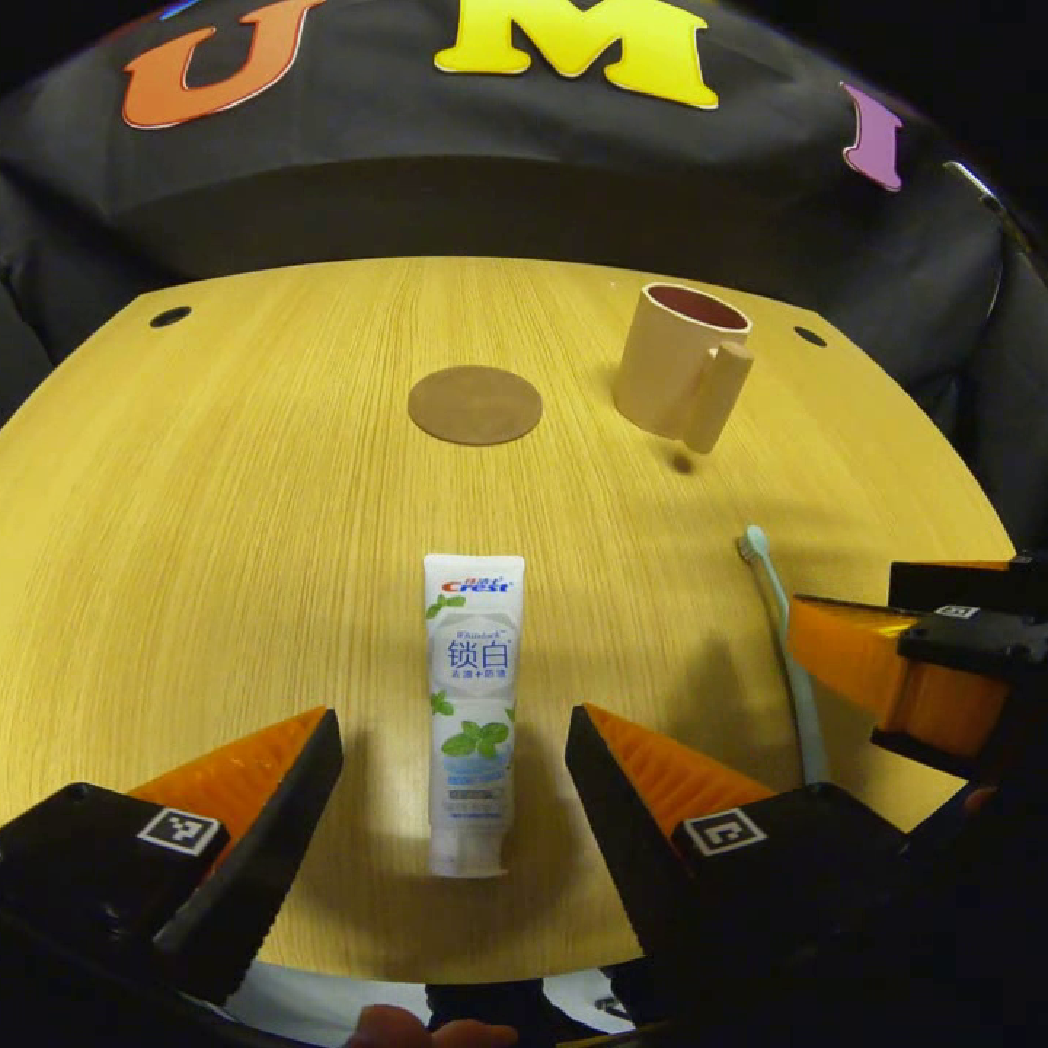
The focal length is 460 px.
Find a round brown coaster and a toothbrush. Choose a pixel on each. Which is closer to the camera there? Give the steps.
Round brown coaster: at (473, 406), depth ≈ 30.2 cm
Toothbrush: at (805, 715), depth ≈ 17.2 cm
Comparison: 17.2 < 30.2
Closer: toothbrush
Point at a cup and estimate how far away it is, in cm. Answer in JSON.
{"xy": [683, 363], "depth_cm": 24.7}
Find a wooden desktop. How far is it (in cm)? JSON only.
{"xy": [189, 524], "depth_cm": 23.5}
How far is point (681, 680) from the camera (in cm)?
19.1
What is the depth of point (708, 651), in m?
0.201
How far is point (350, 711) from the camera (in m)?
0.180
